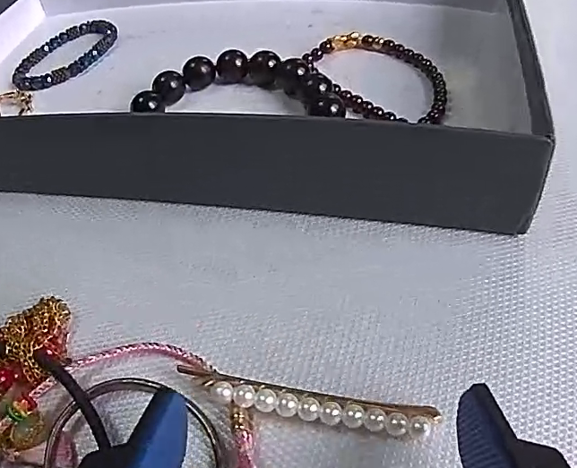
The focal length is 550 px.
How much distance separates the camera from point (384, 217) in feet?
0.577

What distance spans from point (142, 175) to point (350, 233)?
7.4 centimetres

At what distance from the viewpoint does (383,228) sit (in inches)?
6.95

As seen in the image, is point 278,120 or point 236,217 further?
point 236,217

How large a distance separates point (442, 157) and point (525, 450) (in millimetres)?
89

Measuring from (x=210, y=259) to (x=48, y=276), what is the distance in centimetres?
5.9

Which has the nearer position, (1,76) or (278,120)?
(278,120)

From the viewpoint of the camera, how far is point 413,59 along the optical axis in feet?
0.759

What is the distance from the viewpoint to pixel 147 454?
0.092 meters

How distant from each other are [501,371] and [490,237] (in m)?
0.048

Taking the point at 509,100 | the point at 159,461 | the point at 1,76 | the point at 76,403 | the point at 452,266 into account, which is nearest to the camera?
the point at 159,461

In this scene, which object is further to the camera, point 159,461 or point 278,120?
point 278,120

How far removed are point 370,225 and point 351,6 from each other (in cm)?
15.7

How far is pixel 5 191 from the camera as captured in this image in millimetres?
212

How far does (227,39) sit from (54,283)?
15.4cm

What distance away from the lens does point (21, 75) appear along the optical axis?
26.5cm

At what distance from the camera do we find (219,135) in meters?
0.163

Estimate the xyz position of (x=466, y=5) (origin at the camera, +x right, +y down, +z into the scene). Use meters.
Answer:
(0.094, -0.125, 0.270)

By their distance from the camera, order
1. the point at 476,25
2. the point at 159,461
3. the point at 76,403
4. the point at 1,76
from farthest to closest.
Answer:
1. the point at 1,76
2. the point at 476,25
3. the point at 76,403
4. the point at 159,461

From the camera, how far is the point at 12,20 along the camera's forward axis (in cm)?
30.1

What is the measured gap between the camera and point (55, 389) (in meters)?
0.145

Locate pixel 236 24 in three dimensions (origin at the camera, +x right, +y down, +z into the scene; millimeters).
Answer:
(-29, -112, 278)

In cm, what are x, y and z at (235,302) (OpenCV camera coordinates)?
(-1.6, 2.0, 16.3)
